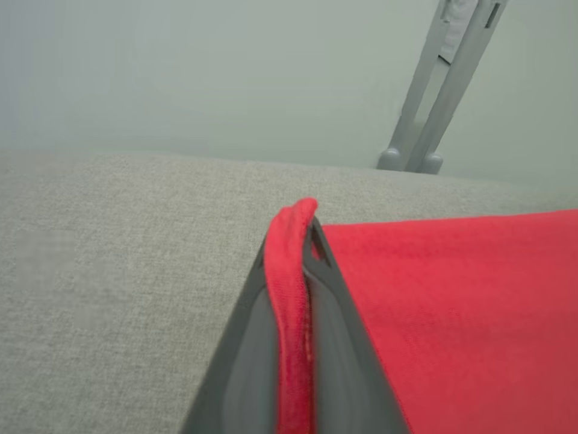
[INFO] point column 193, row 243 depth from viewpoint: 19.0 centimetres
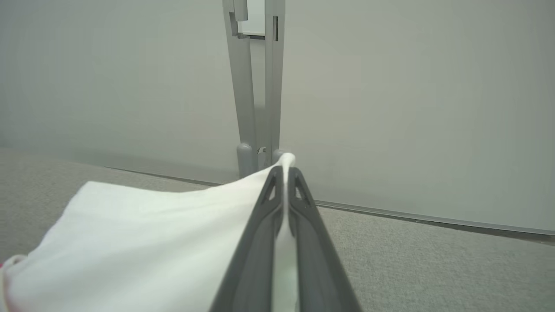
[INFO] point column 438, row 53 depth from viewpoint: 33.2 centimetres
